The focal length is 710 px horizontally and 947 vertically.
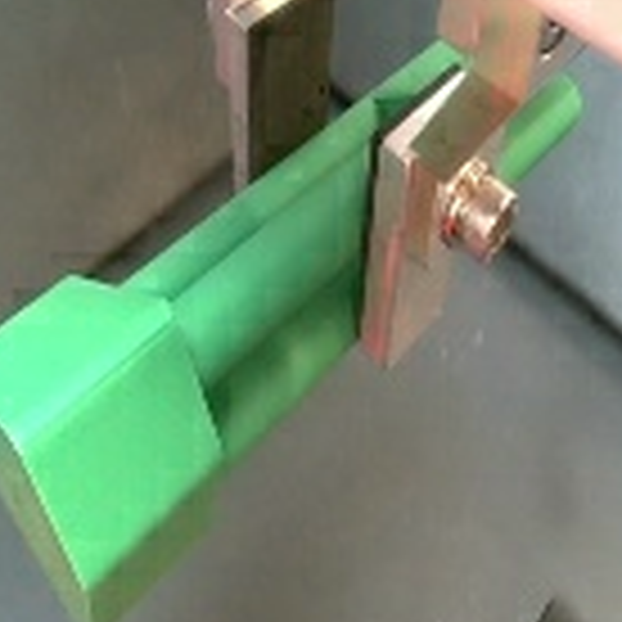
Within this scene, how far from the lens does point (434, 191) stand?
12.2cm

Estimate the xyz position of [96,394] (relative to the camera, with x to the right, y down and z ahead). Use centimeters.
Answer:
(-2.9, 0.9, 9.6)

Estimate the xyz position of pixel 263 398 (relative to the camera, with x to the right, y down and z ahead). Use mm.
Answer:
(-9, 13, 135)

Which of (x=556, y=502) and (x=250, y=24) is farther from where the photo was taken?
(x=556, y=502)

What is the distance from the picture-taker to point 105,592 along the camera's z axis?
0.10 meters

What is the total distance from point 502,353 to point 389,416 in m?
0.06

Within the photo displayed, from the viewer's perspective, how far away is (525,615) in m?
0.25

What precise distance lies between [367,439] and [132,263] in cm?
12.0

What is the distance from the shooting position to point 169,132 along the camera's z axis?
32.4 cm

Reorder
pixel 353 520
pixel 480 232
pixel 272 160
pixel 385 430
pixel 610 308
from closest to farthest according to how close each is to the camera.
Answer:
1. pixel 480 232
2. pixel 272 160
3. pixel 353 520
4. pixel 385 430
5. pixel 610 308

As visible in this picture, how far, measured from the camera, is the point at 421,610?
24.7cm

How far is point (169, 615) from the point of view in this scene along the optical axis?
238 mm

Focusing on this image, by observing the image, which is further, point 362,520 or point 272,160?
point 362,520

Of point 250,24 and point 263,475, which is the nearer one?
point 250,24

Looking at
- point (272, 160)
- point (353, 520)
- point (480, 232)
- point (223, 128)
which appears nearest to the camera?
point (480, 232)

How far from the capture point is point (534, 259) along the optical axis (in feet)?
1.08

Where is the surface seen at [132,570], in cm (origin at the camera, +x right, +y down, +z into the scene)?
(-2.7, 3.0, 10.5)

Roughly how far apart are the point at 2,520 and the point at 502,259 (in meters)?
0.23

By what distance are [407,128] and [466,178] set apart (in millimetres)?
12

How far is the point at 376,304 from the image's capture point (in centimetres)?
14.2

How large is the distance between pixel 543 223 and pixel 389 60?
9.8 cm

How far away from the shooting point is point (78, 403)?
0.309ft

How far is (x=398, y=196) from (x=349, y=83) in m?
0.26
